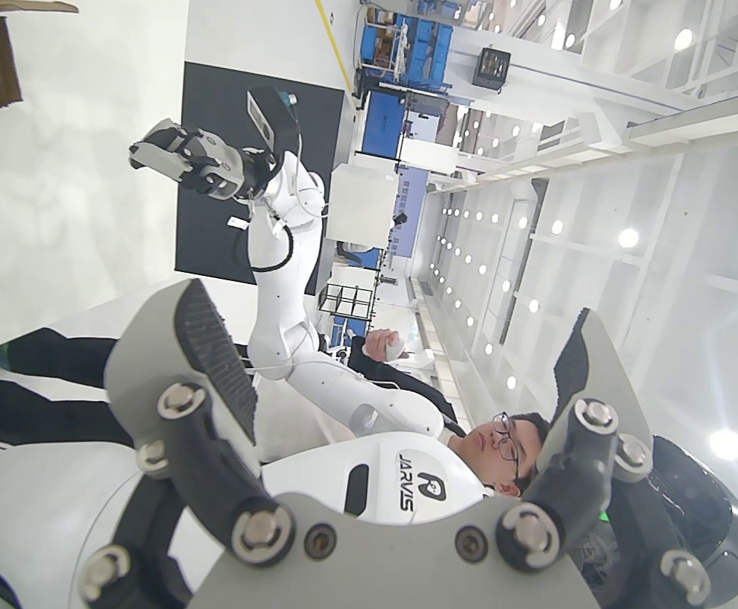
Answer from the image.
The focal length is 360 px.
> I want to know how far pixel (152, 48) is from the camera. A rough figure will do. Tell me briefly.
Somewhere near 59 centimetres.
> Which is closer to where the photo was taken from, pixel (700, 255) or pixel (31, 454)? Tell me briefly.
Closer: pixel (31, 454)
> What distance separates pixel (80, 163) from the camera? A rough figure will do. Answer in a sentence.
Its depth is about 51 centimetres.
> Which of these two is further from the camera: pixel (438, 479), pixel (171, 227)? Answer in a sentence.
The farther one is pixel (171, 227).
> So how far away from us is pixel (374, 142) in this picture? A rough figure will do. Answer in a sentence.
It's 675 centimetres away.
